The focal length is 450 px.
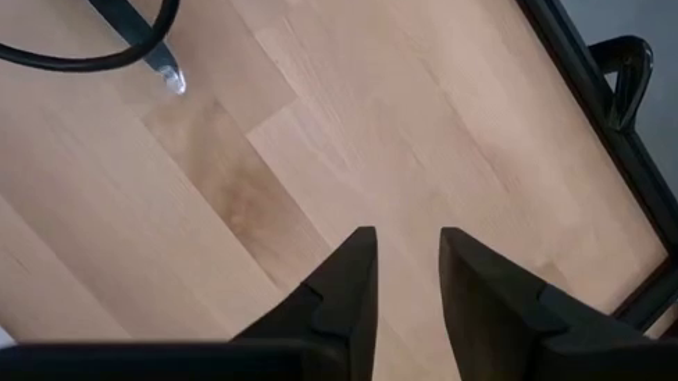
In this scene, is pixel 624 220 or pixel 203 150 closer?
pixel 203 150

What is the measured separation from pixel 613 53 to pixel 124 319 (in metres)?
0.432

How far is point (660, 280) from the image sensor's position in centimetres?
39.0

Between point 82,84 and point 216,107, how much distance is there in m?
0.083

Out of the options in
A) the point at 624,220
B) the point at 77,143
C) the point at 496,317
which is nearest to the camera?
the point at 496,317

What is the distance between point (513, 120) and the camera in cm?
36.5

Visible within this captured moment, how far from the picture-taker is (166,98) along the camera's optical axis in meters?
0.308

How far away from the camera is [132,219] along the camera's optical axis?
0.307m

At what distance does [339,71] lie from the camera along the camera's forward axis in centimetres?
33.2

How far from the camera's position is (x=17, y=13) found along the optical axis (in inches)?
11.30

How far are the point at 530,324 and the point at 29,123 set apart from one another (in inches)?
12.76

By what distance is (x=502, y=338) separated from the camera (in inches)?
2.75

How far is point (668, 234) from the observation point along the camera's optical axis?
1.283ft

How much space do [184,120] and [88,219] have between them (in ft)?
0.289

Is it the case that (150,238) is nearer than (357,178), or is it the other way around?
(150,238)

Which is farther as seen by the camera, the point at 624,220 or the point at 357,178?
the point at 624,220

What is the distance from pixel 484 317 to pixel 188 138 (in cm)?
27.4

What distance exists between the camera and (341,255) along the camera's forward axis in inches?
3.48

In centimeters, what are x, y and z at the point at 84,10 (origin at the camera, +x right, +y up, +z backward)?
(-16.4, 11.6, -29.4)

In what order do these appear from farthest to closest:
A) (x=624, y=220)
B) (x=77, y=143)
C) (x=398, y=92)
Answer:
(x=624, y=220)
(x=398, y=92)
(x=77, y=143)

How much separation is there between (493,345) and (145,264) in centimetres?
28.4

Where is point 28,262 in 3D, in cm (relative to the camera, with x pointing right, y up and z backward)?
(-19.5, -4.5, -29.5)

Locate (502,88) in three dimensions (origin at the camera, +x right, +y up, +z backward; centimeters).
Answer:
(13.4, 8.4, -36.1)
